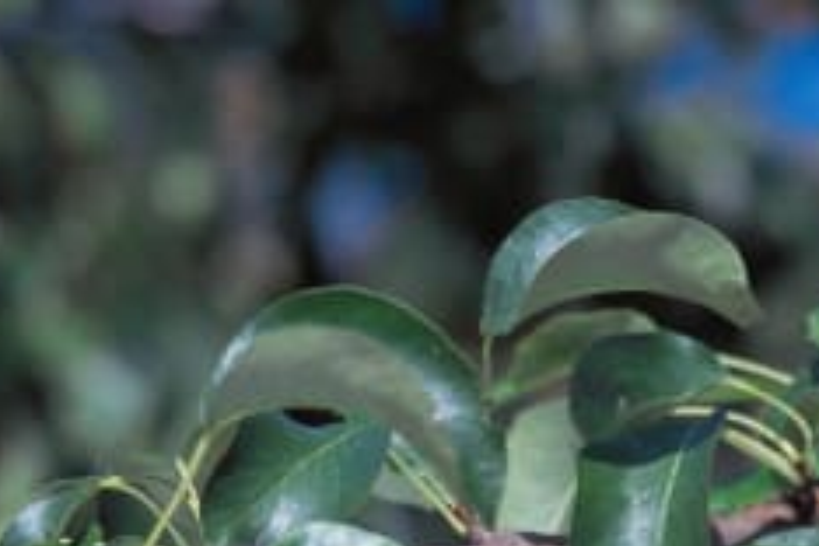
Camera-to-leaf at 365,379 range? In inches, please.
=> 44.0 inches
